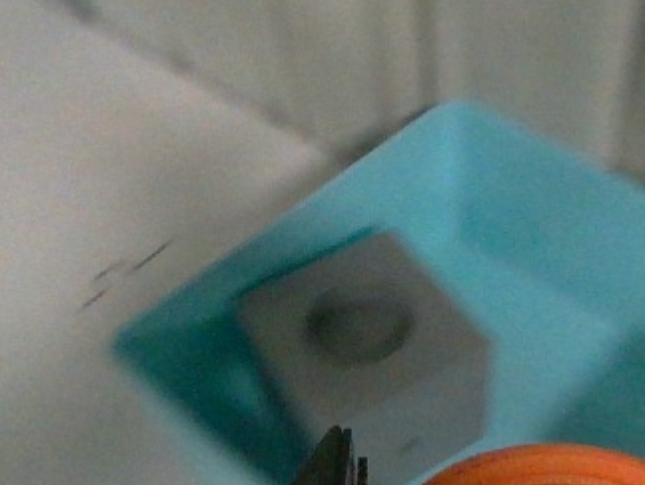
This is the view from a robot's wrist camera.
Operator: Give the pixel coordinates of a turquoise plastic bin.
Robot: x=480, y=204
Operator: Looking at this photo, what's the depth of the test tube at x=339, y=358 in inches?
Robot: no test tube in this image
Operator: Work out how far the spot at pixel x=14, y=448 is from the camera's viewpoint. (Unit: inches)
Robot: approximately 16.8 inches
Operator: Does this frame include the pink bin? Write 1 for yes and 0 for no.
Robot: 0
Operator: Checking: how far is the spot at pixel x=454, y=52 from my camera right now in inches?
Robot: approximately 17.1 inches
